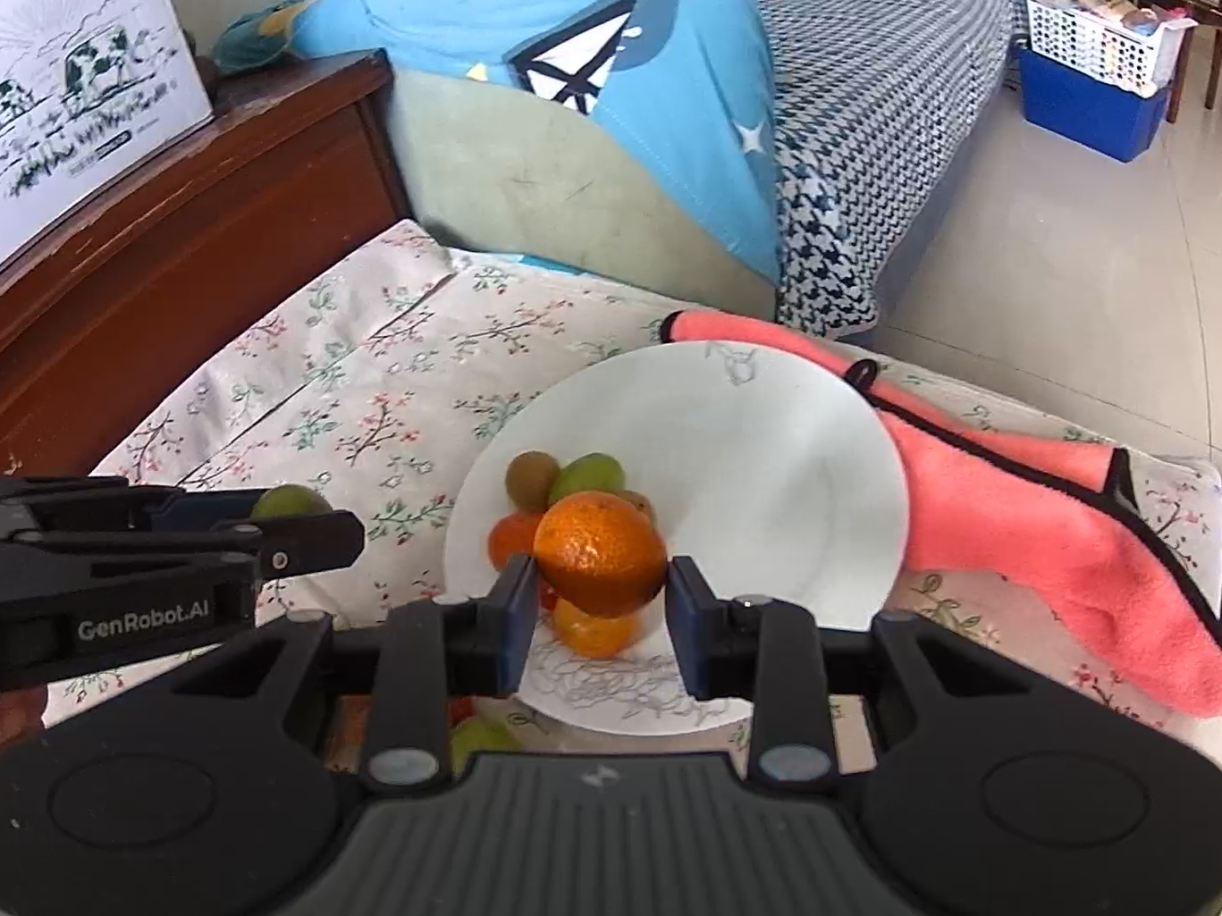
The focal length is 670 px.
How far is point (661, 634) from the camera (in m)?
0.26
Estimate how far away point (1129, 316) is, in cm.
80.2
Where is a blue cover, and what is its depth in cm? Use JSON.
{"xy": [639, 29], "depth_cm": 32.9}
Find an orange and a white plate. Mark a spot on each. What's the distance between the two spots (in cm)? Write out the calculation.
Orange: pixel (594, 638), depth ≈ 24.1 cm
White plate: pixel (768, 473), depth ≈ 29.8 cm
Difference in the image plane ≈ 9.8 cm
Depth difference = 29.8 − 24.1 = 5.7 cm
Total distance = √(difference in the image plane² + depth difference²) = √(9.8² + 5.7²) = 11.3 cm
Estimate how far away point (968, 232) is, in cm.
103.0
